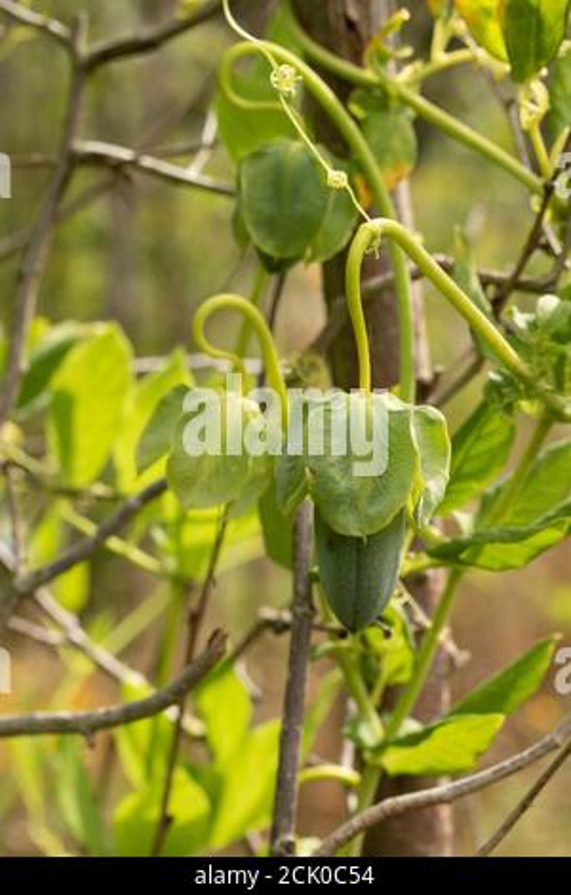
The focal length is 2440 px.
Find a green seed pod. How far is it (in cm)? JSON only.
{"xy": [360, 570], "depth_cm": 45.9}
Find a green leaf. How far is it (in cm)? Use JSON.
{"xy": [90, 404], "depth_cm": 72.5}
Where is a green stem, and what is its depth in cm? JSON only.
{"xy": [442, 623], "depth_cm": 55.1}
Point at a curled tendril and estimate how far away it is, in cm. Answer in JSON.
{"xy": [233, 357], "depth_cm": 51.6}
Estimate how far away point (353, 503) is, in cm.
44.6
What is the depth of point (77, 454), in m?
0.738
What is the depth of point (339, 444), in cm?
44.6
